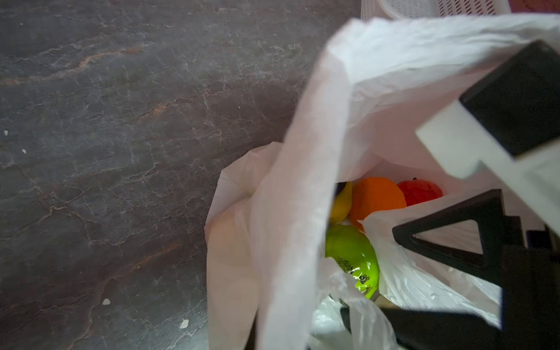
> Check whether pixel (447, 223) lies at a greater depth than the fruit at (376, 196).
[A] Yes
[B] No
B
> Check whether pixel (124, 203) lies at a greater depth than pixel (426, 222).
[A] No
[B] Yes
B
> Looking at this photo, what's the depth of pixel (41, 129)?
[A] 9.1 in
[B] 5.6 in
A
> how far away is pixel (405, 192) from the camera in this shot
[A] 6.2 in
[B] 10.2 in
B
